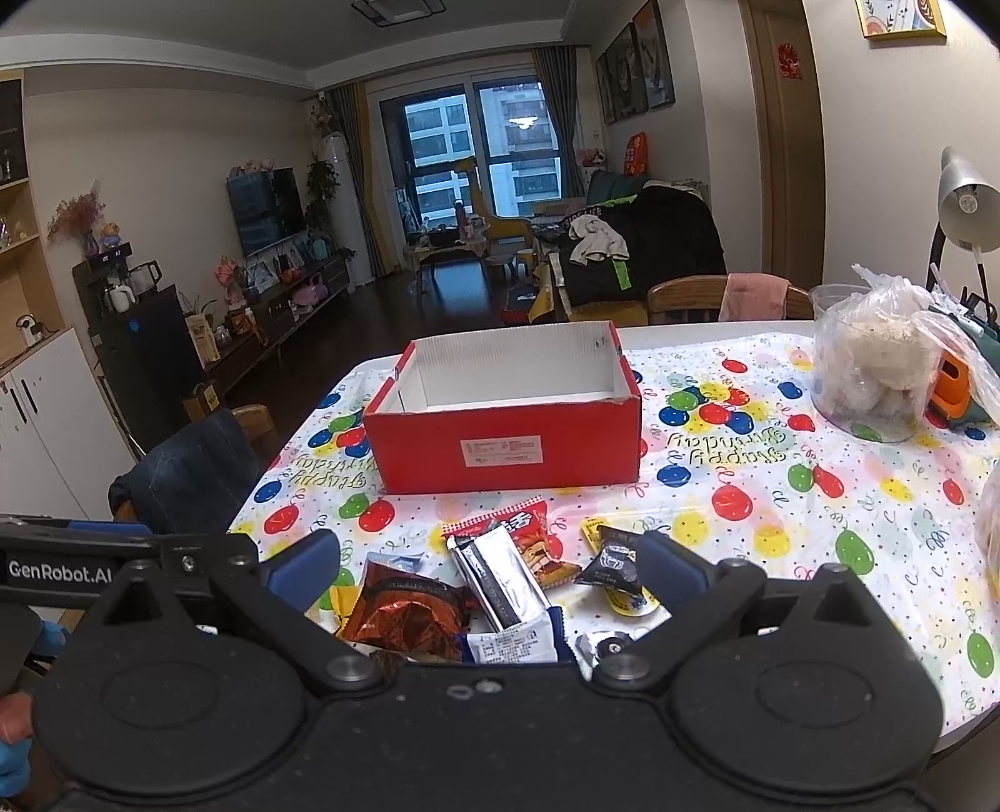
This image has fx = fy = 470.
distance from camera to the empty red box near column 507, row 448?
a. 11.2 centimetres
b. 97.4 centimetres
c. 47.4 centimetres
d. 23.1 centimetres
c.
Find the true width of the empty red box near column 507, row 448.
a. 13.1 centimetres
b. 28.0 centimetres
b.
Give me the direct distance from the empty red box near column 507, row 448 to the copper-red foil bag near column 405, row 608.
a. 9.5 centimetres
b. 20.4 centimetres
b.
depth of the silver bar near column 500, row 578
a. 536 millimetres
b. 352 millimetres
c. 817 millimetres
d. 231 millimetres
b.
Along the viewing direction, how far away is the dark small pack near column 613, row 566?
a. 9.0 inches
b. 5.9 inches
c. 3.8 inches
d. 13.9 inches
d.
